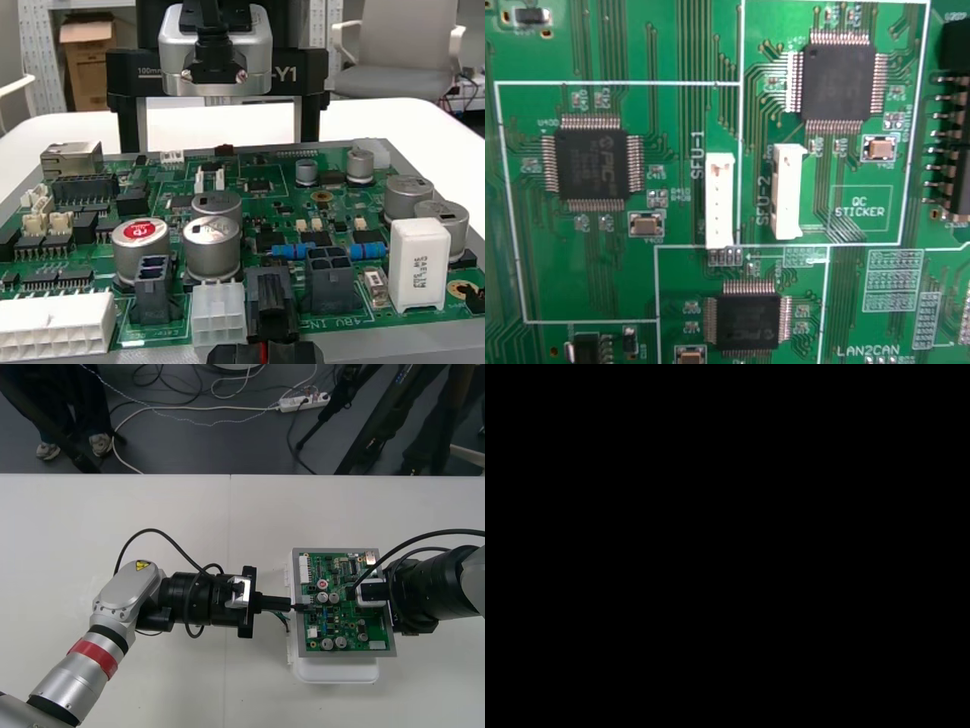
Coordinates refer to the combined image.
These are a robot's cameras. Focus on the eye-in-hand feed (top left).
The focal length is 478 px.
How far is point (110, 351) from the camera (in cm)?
12.5
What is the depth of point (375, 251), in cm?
15.9
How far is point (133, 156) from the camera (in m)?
0.257
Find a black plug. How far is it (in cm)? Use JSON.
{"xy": [272, 299], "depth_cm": 12.2}
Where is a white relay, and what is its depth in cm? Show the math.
Location: (420, 248)
Endpoints: (419, 218), (419, 307)
Apparent size = 307 - 218 = 89 px
Actual size ~ 2.5 cm
Distance from the camera = focal length * actual size / apparent size = 478 * 2.5 / 89 = 13.4 cm
